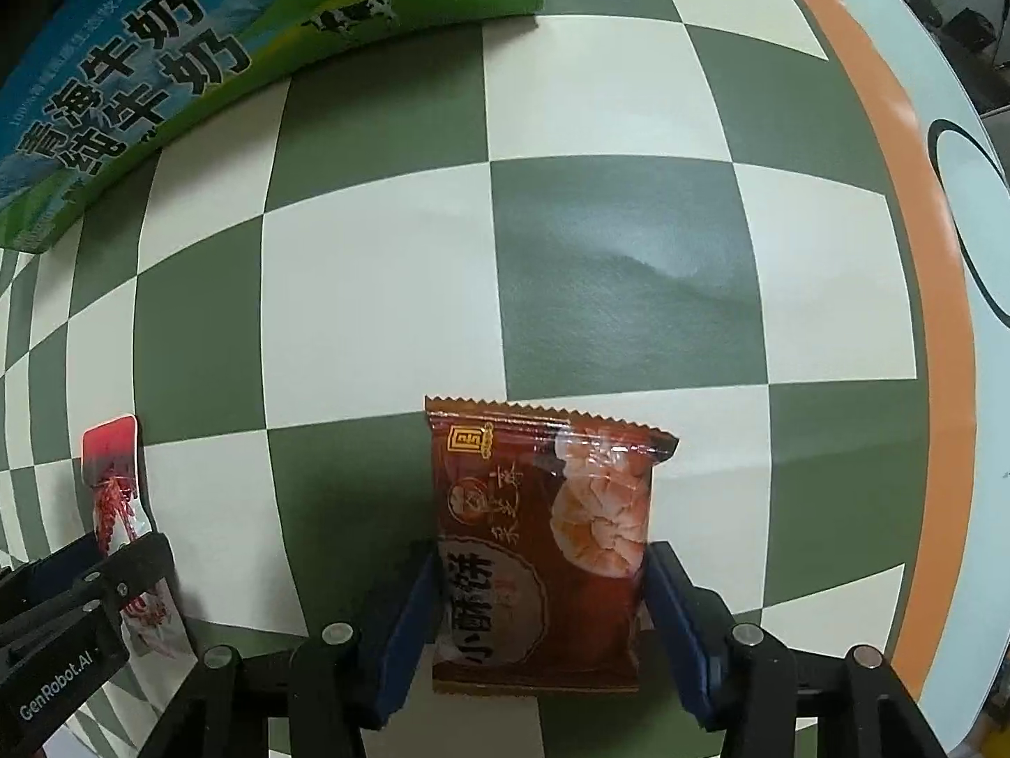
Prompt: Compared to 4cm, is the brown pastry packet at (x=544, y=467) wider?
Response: Yes.

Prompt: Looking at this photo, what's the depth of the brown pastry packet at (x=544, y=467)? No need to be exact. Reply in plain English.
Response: The brown pastry packet at (x=544, y=467) sits 4in from the camera.

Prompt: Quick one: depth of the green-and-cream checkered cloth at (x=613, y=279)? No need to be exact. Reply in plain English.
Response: Measured from the camera, the green-and-cream checkered cloth at (x=613, y=279) is 4in away.

